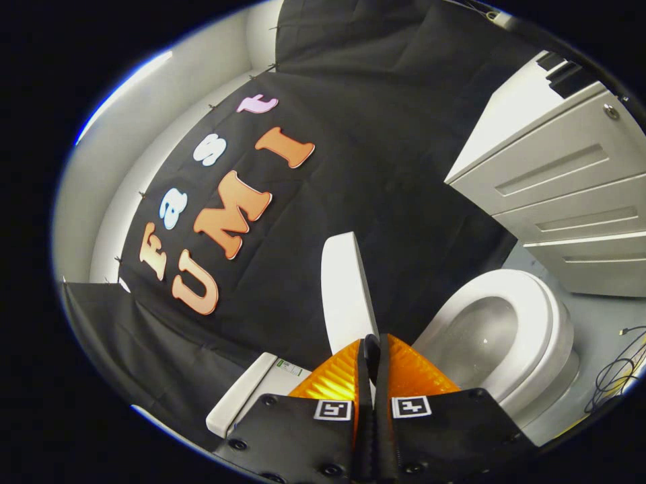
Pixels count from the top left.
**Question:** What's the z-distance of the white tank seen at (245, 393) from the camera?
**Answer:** Somewhere near 0.354 meters.

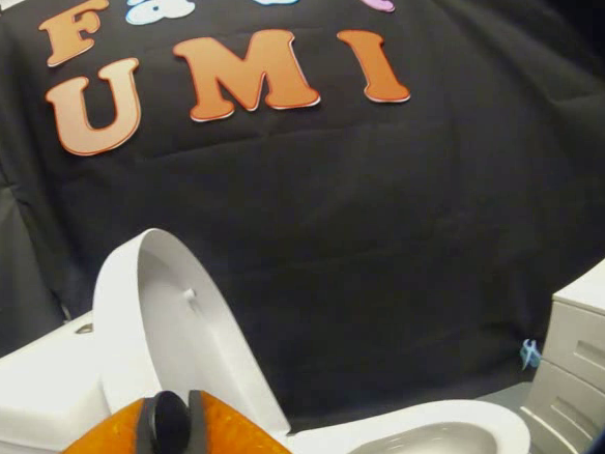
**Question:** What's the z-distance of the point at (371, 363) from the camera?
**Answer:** Somewhere near 1.059 meters.

